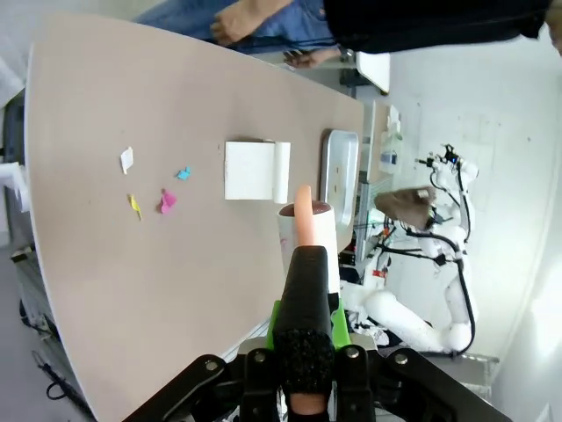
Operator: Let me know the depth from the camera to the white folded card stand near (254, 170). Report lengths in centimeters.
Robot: 55.3 cm
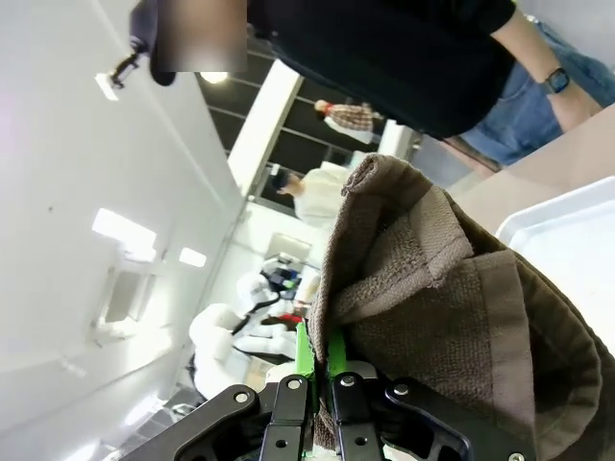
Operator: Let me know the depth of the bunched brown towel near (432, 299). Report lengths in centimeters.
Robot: 12.0 cm
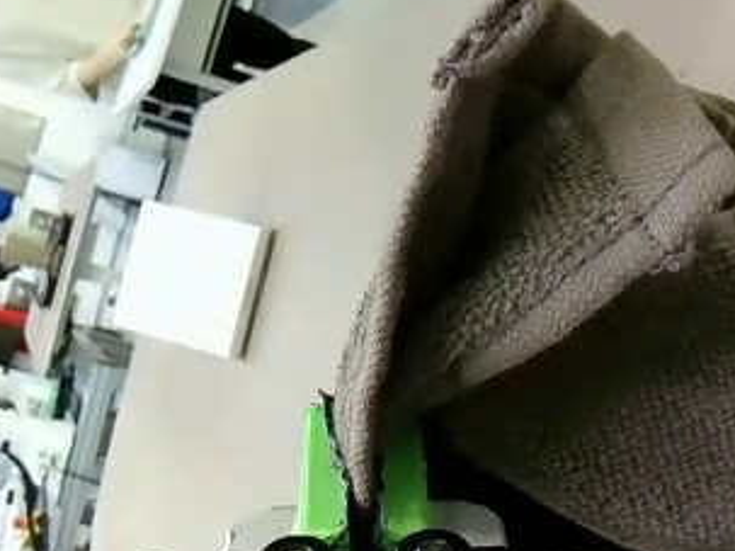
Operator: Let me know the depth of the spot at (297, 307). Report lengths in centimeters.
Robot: 60.3 cm
